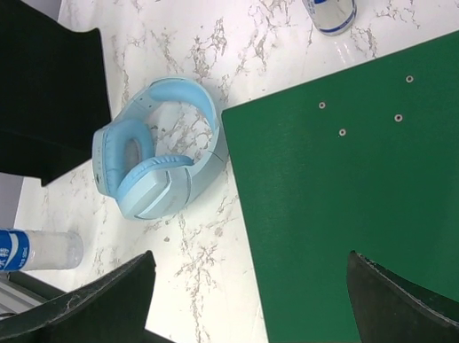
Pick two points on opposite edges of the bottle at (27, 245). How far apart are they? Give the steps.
Real size ≈ 5.9 cm
Endpoints: (27, 231), (27, 269)
Size in pixels = 269 − 231 = 38 px
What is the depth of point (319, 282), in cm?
38.2
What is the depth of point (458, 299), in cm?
32.4
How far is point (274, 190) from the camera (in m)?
0.39
